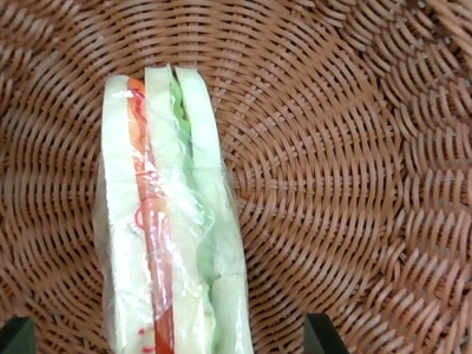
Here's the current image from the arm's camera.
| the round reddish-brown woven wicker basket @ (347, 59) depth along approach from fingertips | 0.091 m |
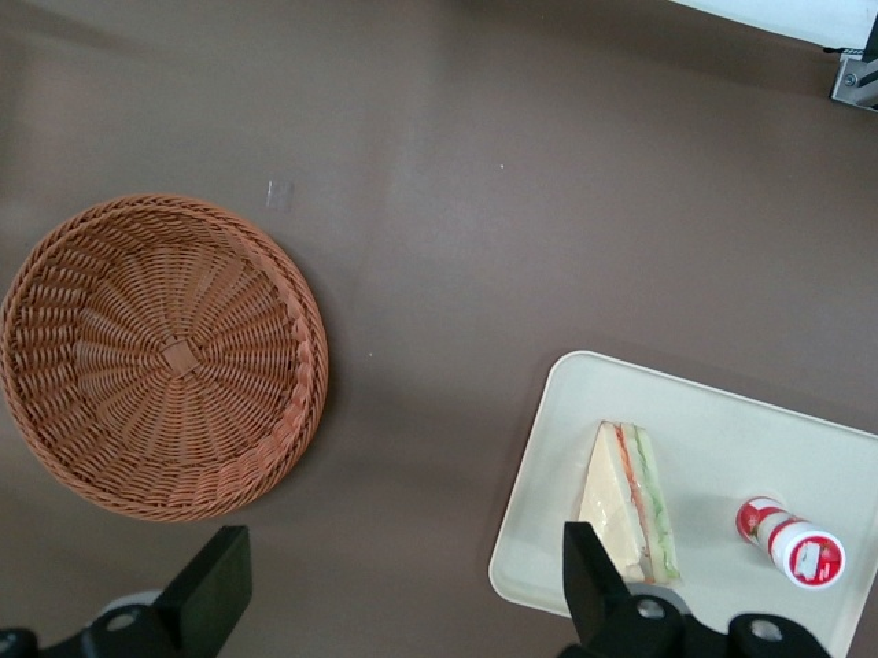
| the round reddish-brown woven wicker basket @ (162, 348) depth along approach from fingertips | 0.353 m |
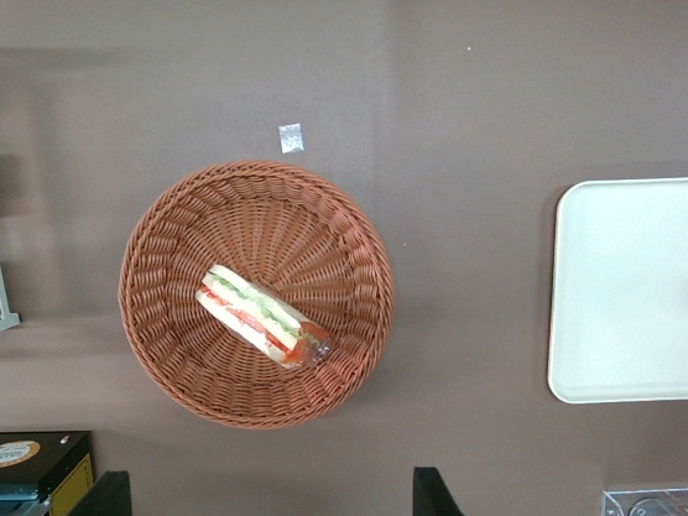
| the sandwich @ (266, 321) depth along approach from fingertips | 0.305 m |
